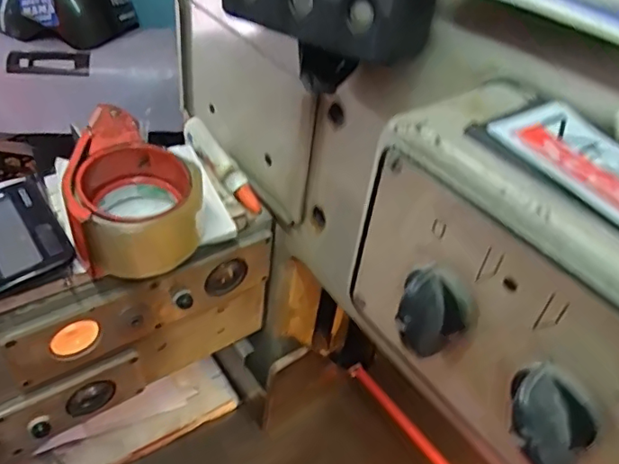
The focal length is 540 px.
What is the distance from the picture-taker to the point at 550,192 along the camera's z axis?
7.62 inches

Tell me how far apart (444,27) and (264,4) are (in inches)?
3.91

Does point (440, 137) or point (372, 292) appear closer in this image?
point (440, 137)

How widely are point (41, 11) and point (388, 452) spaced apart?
0.89 m

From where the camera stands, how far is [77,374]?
0.46 m

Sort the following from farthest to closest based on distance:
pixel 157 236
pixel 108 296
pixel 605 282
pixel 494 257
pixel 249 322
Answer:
pixel 249 322
pixel 108 296
pixel 157 236
pixel 494 257
pixel 605 282

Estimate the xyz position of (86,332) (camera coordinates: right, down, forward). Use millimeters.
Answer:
(-178, 80, 430)

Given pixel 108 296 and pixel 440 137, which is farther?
pixel 108 296

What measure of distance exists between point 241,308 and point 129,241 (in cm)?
20.3

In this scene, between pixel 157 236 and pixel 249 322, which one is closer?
pixel 157 236

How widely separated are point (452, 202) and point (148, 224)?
0.23m

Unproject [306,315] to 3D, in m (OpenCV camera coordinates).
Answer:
(-0.004, 0.092, 0.599)

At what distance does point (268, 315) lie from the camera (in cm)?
58.2

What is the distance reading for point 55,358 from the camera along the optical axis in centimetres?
42.5

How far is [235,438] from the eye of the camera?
2.007ft

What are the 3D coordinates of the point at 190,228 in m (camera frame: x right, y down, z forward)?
(-0.087, -0.002, 0.394)

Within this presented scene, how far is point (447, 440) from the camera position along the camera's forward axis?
0.64 metres

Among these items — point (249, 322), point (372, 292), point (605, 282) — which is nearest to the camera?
point (605, 282)

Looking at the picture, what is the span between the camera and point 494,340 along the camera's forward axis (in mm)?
220

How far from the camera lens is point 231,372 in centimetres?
66.0

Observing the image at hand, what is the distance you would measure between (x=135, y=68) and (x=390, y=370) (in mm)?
697

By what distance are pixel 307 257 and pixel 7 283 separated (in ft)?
0.78

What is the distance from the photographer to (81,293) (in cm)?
41.3
